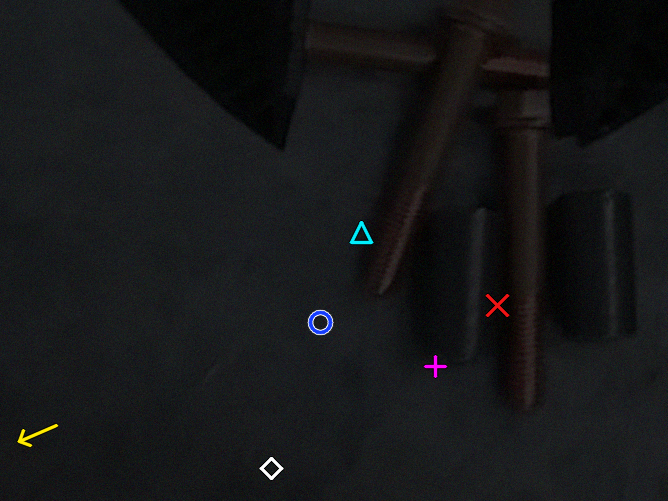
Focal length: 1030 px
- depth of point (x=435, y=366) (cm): 23.9
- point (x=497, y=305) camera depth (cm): 23.8
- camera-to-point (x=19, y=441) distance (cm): 24.1
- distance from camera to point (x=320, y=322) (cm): 24.1
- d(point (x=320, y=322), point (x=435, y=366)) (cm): 2.9
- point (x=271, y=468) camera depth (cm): 23.8
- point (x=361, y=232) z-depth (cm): 24.3
